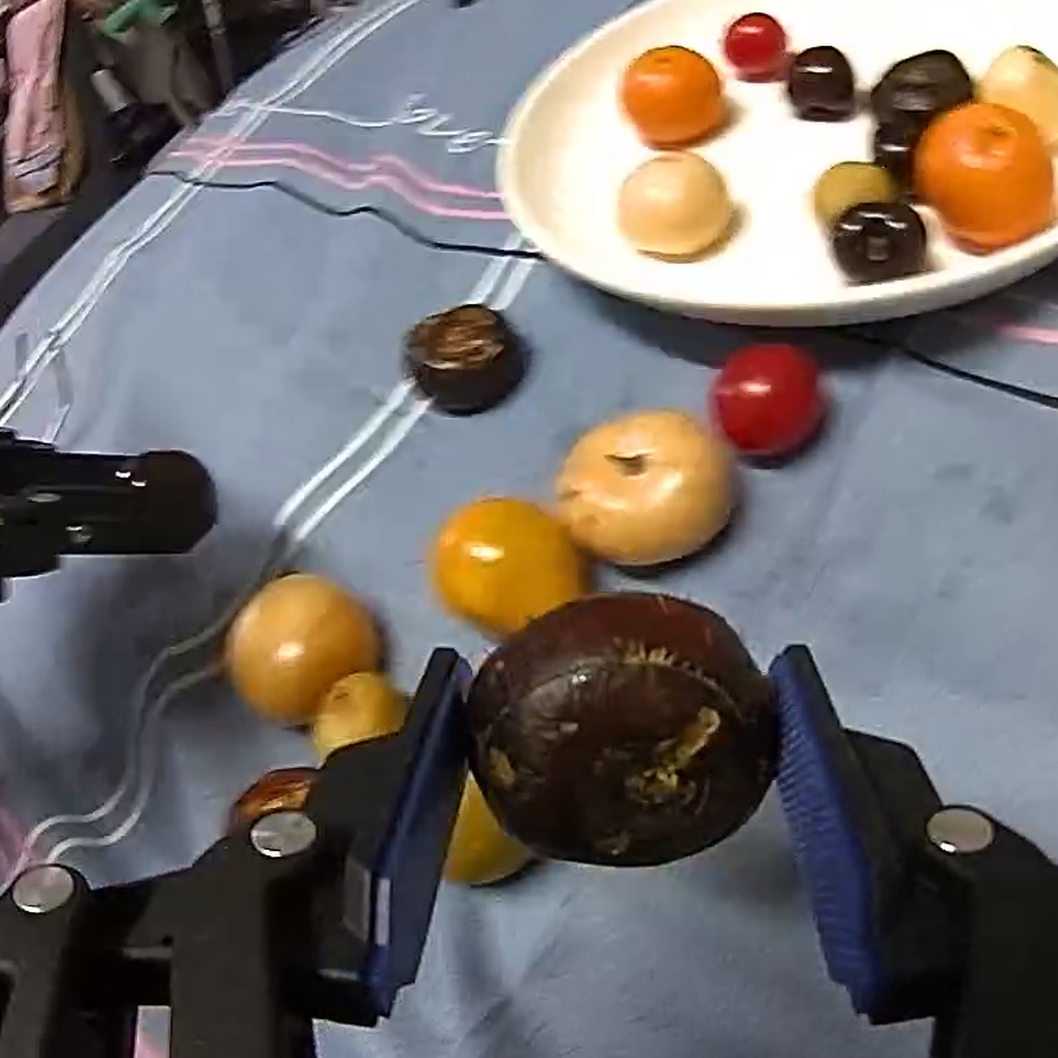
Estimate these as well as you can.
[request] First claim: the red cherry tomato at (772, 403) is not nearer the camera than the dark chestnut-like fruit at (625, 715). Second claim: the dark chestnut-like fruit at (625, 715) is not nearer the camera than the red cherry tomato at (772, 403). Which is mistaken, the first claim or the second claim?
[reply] the second claim
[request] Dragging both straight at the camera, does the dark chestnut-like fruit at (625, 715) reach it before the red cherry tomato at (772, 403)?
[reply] yes
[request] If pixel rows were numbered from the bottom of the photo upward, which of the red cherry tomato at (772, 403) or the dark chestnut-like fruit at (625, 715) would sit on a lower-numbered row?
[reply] the dark chestnut-like fruit
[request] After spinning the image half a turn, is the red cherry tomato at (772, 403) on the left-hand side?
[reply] yes
